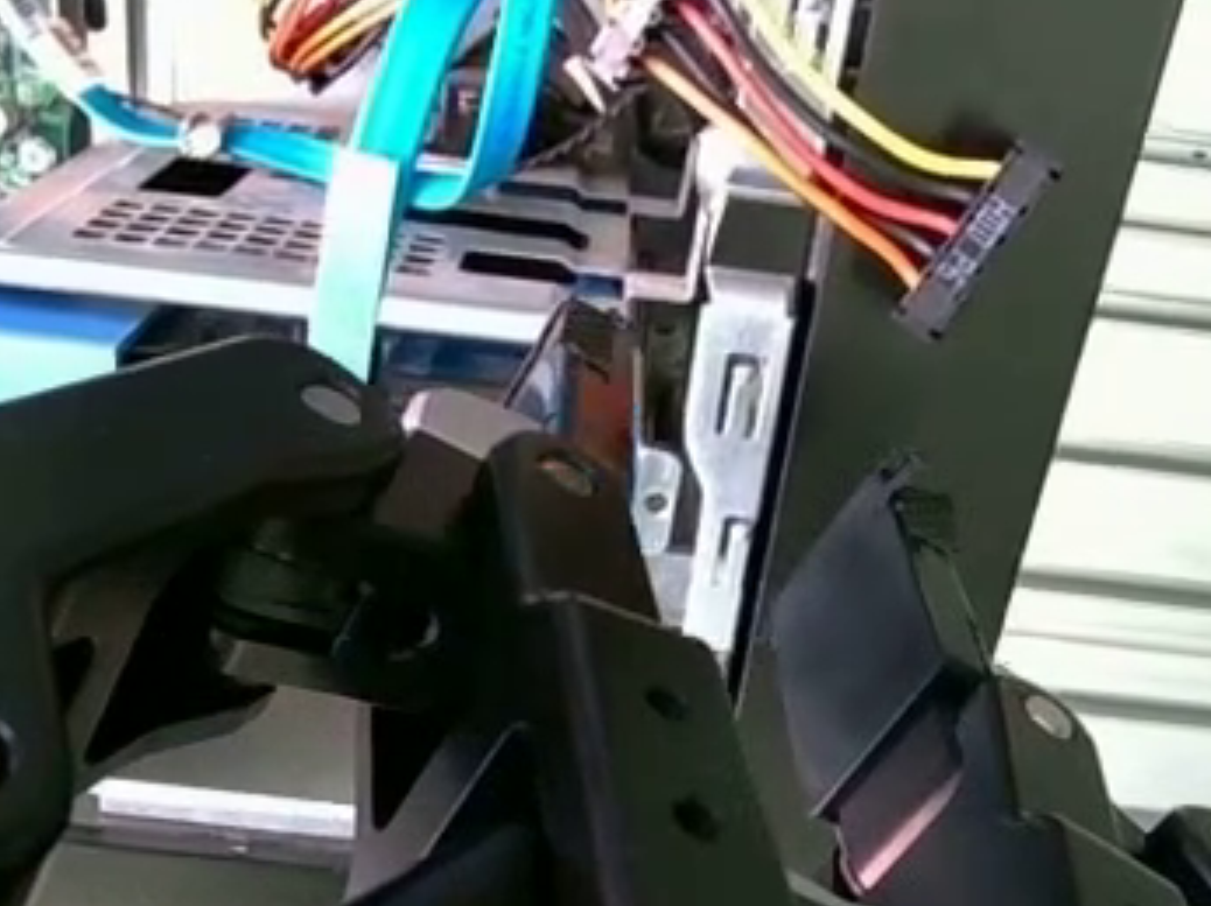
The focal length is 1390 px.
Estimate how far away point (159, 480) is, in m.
0.09
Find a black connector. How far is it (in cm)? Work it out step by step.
Position in the image: (1006, 204)
Opposite edges: (914, 329), (1041, 154)
Span in the image = √((1041 − 914)² + (329 − 154)²) = 216 px
True span ≈ 2.4 cm
Depth = focal length × true span ÷ span in the image = 1390 × 2.4 ÷ 216 = 15.4 cm
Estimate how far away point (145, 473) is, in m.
0.09
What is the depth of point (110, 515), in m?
0.09
